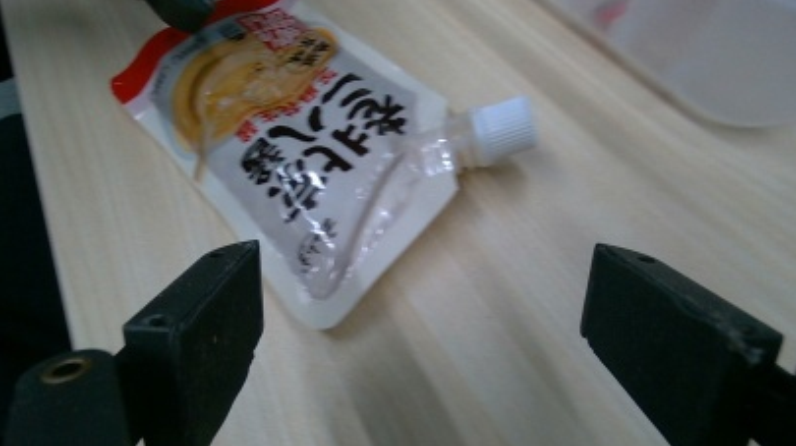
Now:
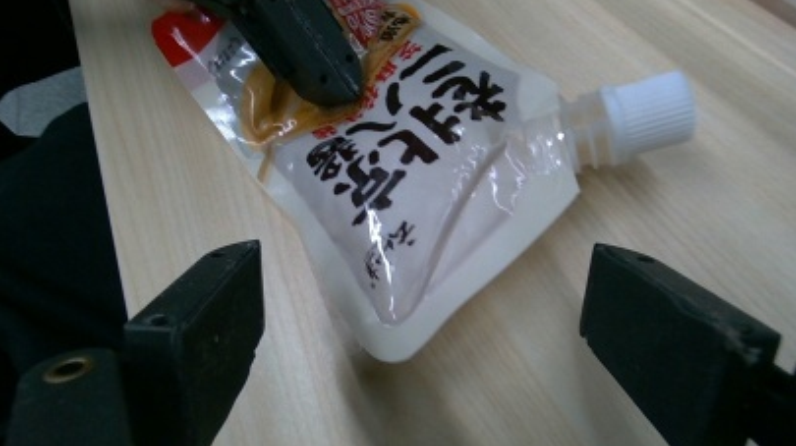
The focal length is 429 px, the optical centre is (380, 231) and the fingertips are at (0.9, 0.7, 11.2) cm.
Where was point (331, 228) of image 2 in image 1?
[263, 224]
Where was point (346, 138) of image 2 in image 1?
[271, 142]
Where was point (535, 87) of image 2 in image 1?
[430, 103]
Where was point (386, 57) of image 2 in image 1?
[308, 81]
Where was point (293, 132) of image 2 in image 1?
[222, 133]
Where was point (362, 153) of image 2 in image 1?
[288, 161]
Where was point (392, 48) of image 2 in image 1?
[313, 72]
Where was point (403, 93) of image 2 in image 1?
[324, 116]
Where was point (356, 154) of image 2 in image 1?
[283, 161]
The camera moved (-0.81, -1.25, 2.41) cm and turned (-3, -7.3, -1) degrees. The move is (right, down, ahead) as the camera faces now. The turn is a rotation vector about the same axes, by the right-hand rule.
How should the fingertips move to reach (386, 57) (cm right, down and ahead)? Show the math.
Match in image 1: (308, 81)
Lens distortion: small
With the camera's turn undone = (308, 81) rotated by (3, 7.3, 1) degrees = (365, 57)
Disparity in x = 365 - 386 = -21 px
Pixels from centre = 365 - 380 = -15 px
Depth = (focal length * move right - pixels from centre * move ahead) / disparity = (429 * (-0.81) - (-15) * 2.41) / (-21) = (-347.49 - (-36.15)) / (-21) = -311.34 / (-21) = 14.8 cm
Right of the camera = (x - centre x) * depth / focal length = (386 - 380) * 14.8 / 429 = 0.2 cm
Down from the camera = (y - centre y) * depth / focal length = (57 - 231) * 14.8 / 429 = -6.0 cm
Offset = (right, down, depth) - fingertips = (0.2, -6.0, 14.8) - (0.9, 0.7, 11.2) = (-0.7, -6.7, 3.6) cm
Between the fingers? no
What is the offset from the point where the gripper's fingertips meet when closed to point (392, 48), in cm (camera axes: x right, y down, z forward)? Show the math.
Match in image 1: (313, 72)
Lens distortion: small
With the camera's turn undone = (313, 72) rotated by (3, 7.3, 1) degrees = (370, 47)
Disparity in x = 370 - 392 = -22 px
Pixels from centre = 370 - 380 = -10 px
Depth = (focal length * move right - pixels from centre * move ahead) / disparity = (429 * (-0.81) - (-10) * 2.41) / (-22) = (-347.49 - (-24.1)) / (-22) = -323.39 / (-22) = 14.7 cm
Right of the camera = (x - centre x) * depth / focal length = (392 - 380) * 14.7 / 429 = 0.4 cm
Down from the camera = (y - centre y) * depth / focal length = (48 - 231) * 14.7 / 429 = -6.3 cm
Offset = (right, down, depth) - fingertips = (0.4, -6.3, 14.7) - (0.9, 0.7, 11.2) = (-0.5, -7.0, 3.5) cm
Between the fingers? no
